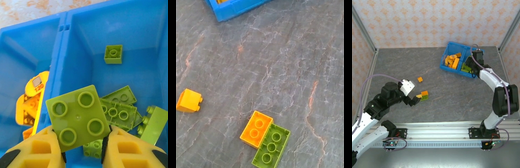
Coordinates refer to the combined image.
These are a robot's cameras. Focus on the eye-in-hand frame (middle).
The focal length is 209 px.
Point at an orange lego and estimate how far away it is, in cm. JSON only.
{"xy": [256, 129], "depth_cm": 31.5}
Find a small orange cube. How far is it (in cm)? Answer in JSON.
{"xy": [188, 100], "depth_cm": 35.2}
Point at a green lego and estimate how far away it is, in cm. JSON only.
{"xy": [271, 148], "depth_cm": 30.0}
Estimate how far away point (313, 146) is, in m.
0.309
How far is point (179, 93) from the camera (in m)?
0.392
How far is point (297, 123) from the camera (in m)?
0.331
